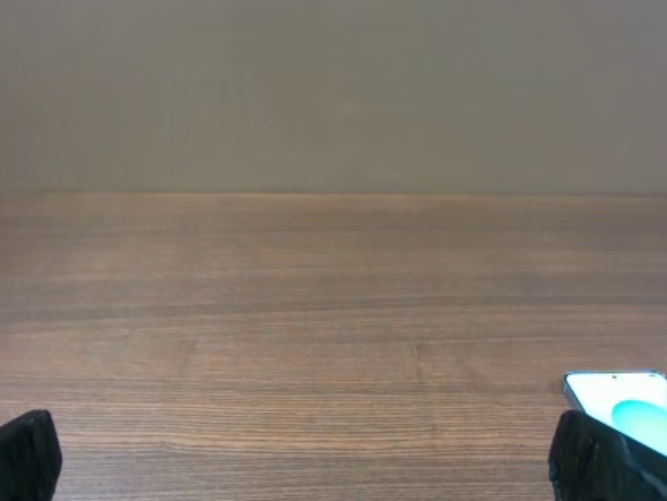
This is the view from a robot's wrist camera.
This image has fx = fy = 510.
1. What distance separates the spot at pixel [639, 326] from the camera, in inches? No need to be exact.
16 inches
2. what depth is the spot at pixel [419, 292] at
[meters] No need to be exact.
0.45 meters
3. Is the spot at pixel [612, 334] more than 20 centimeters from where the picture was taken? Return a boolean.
True
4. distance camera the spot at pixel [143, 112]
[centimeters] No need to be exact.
58 centimeters
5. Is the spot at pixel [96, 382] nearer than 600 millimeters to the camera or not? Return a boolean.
True
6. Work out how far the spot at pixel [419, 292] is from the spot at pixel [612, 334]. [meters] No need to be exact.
0.15 meters
